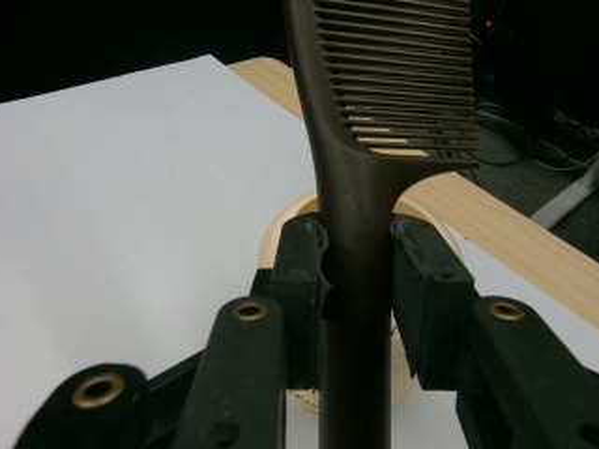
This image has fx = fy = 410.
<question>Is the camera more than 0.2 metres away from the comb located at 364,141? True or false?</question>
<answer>False.</answer>
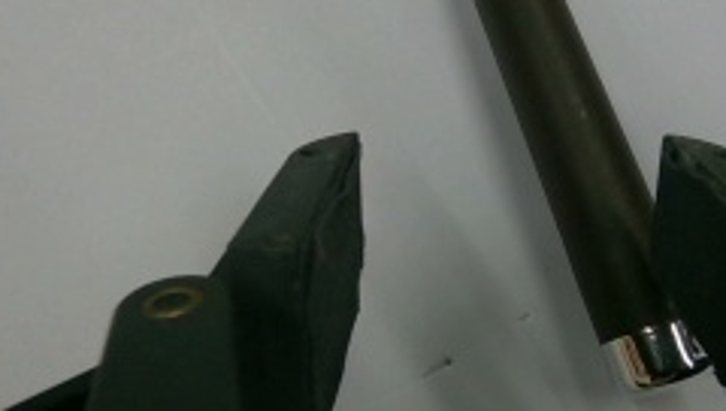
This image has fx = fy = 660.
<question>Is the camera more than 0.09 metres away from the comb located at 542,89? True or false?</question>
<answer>True.</answer>
